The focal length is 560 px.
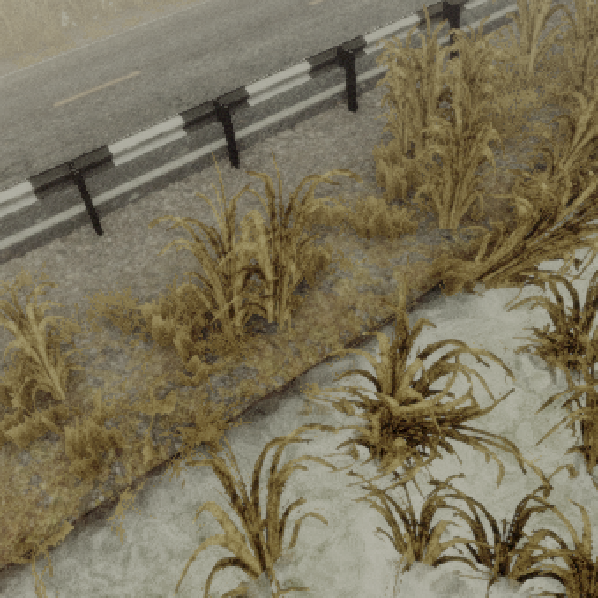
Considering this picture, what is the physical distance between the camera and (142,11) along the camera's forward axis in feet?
47.5

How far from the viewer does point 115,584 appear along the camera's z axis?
4.24m

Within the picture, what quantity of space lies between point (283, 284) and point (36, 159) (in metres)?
5.26

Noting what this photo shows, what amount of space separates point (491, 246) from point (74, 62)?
9687 millimetres

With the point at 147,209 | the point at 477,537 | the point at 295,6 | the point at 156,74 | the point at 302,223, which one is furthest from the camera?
the point at 295,6

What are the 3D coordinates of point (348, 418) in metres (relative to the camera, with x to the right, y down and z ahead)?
(0.35, 0.93, 4.92)

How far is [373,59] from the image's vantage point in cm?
896

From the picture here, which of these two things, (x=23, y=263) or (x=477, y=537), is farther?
(x=23, y=263)

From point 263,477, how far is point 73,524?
148 cm

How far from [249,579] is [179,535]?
0.59 metres

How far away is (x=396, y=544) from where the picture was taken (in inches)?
154

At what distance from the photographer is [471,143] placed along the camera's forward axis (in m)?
5.13

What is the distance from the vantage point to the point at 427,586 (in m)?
4.10

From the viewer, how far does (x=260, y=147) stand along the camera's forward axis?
7547mm

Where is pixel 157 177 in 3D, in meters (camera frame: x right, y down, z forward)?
(-1.86, -1.61, 7.09)

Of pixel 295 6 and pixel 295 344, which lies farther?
pixel 295 6

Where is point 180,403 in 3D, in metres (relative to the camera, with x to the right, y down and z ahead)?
(-0.99, 0.83, 4.72)

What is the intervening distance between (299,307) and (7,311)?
8.33 ft

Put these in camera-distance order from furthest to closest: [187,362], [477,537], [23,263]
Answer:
[23,263] → [187,362] → [477,537]

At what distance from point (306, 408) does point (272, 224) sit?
1.69 m

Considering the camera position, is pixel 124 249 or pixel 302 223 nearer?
pixel 302 223

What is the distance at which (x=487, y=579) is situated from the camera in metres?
3.83

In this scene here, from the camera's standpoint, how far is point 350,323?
5300 millimetres
